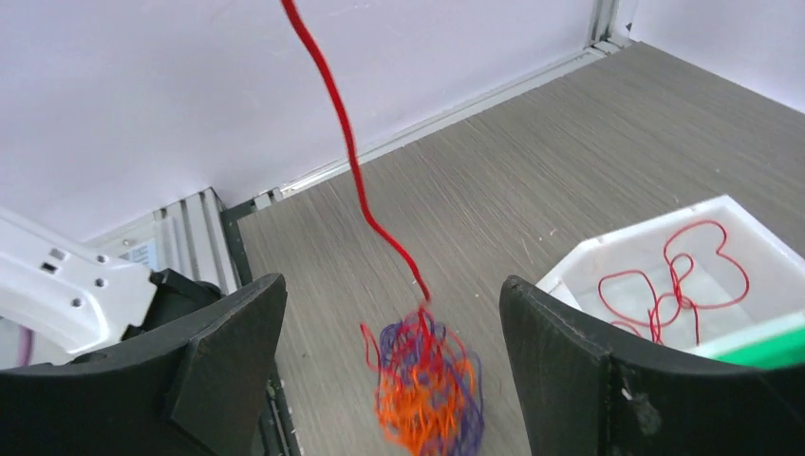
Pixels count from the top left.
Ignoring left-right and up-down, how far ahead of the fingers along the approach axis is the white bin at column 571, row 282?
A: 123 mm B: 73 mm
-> A
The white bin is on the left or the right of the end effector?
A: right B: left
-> A
